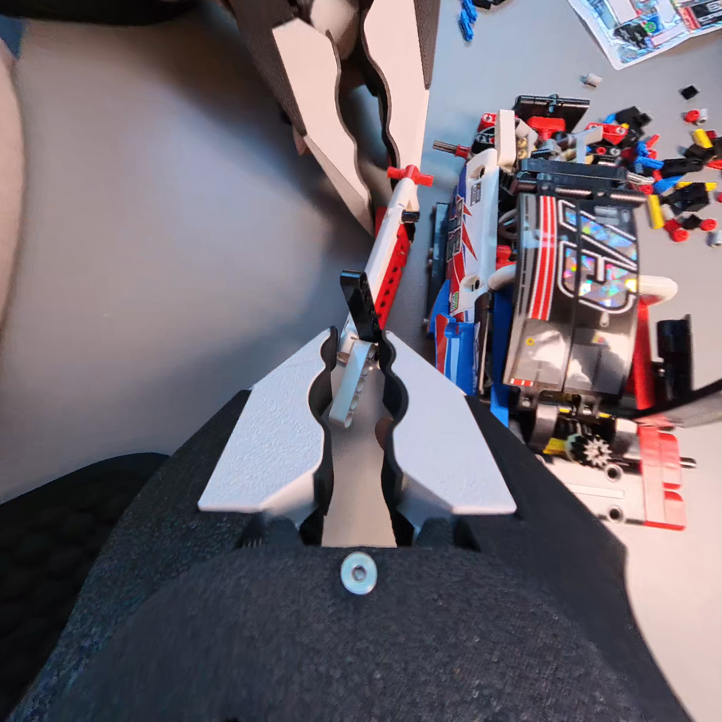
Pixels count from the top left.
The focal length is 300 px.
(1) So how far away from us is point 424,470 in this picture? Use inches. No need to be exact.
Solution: 3 in
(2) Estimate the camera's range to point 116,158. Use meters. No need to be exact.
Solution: 0.22 m
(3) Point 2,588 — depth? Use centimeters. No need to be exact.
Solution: 14 cm
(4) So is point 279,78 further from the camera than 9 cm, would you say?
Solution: Yes
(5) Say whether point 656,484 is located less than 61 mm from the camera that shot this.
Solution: No
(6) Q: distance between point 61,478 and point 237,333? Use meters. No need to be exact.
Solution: 0.12 m
